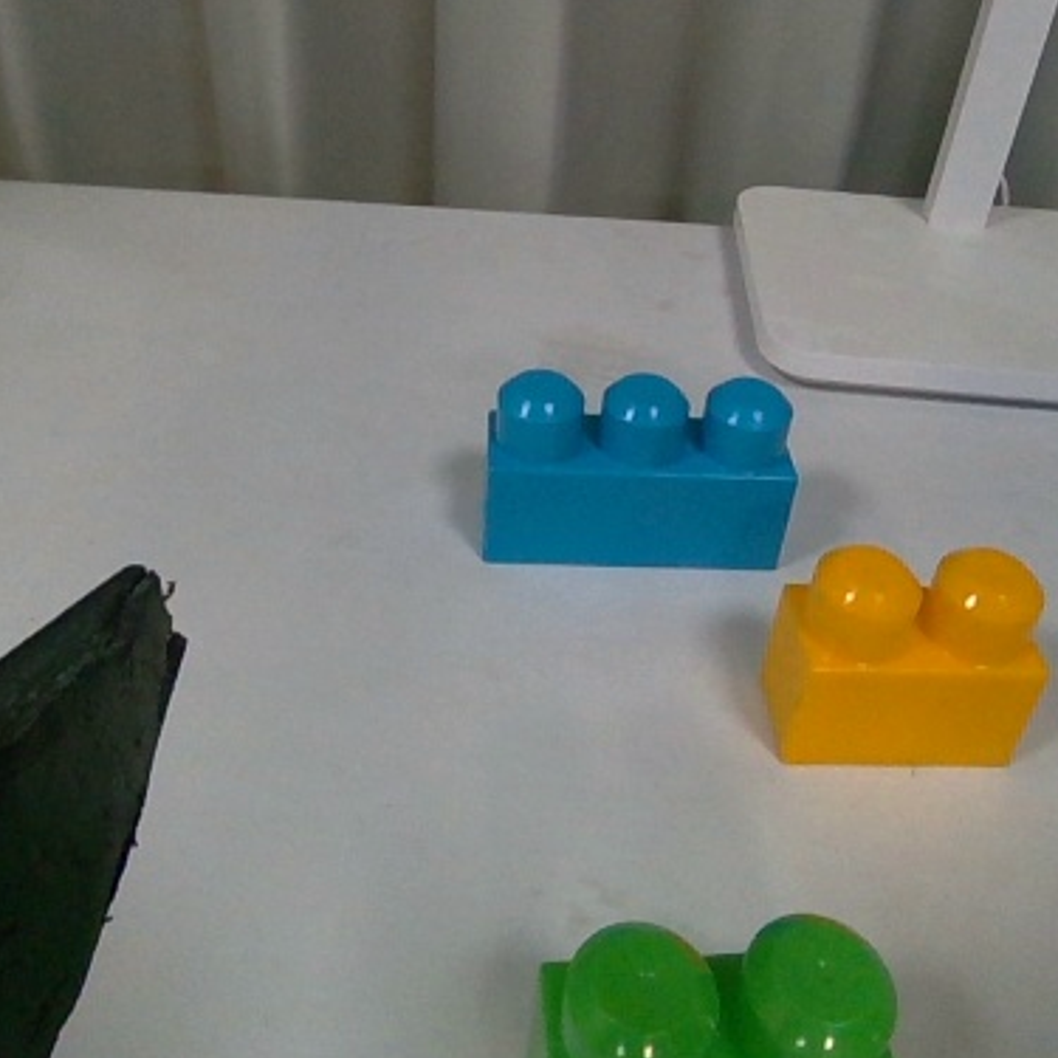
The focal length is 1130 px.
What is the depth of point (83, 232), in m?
0.542
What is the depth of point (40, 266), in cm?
51.3
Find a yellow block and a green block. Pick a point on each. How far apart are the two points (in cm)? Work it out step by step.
Yellow block: at (892, 670), depth ≈ 28.3 cm
Green block: at (811, 991), depth ≈ 19.6 cm
Offset in the image plane ≈ 5.6 cm
Depth offset = 28.3 - 19.6 = 8.7 cm
Distance = sqrt(offset in the image plane^2 + depth offset^2) = sqrt(5.6^2 + 8.7^2) = 10.3 cm
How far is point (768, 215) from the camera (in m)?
0.551
